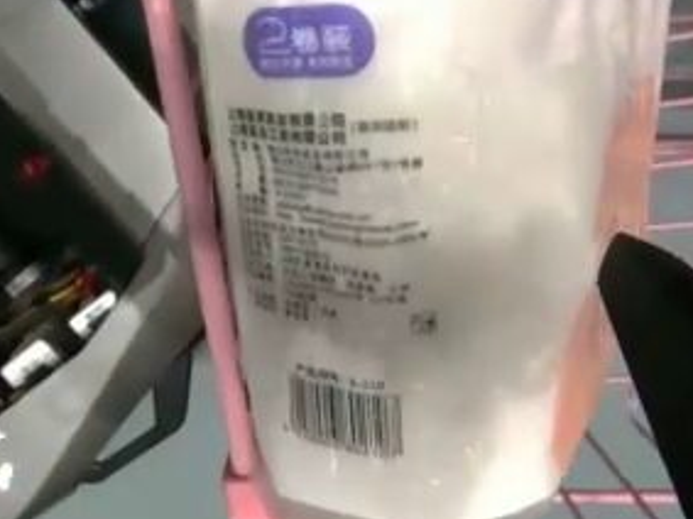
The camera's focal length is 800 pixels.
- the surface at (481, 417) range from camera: 17 cm
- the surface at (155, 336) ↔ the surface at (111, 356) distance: 5 cm
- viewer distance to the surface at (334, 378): 17 cm
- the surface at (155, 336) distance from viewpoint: 73 cm
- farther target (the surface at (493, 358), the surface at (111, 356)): the surface at (111, 356)
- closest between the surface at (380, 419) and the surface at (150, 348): the surface at (380, 419)
